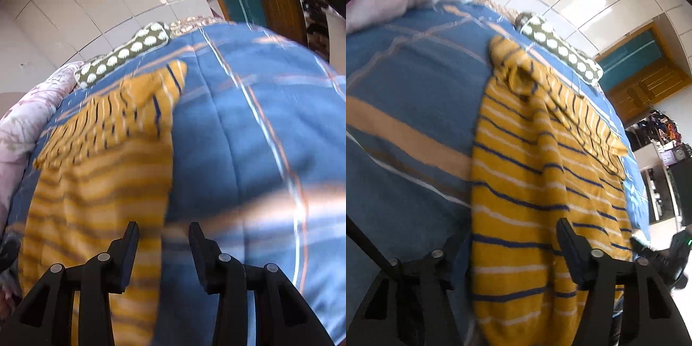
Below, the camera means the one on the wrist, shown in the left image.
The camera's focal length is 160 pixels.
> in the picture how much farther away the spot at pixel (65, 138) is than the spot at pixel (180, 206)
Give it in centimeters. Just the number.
16.5
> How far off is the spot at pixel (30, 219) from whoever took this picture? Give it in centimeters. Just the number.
19.5
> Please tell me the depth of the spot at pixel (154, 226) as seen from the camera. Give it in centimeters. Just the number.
13.7
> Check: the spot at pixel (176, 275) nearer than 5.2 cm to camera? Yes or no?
no
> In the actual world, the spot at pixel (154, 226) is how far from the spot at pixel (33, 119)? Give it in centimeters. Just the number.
73.4
